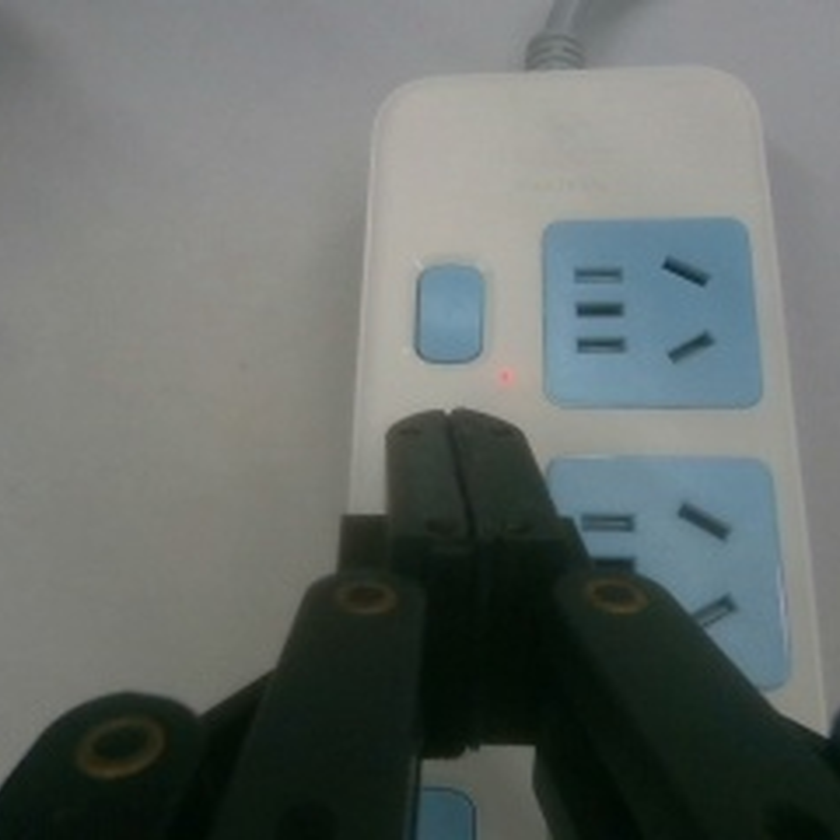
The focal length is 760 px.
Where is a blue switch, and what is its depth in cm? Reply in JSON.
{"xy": [446, 313], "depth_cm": 12.9}
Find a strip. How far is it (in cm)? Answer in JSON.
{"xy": [568, 194], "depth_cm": 13.2}
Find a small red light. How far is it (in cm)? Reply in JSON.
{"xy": [505, 372], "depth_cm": 12.5}
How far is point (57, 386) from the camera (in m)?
0.167
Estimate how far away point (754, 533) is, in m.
0.113
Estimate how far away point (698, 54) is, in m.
0.170
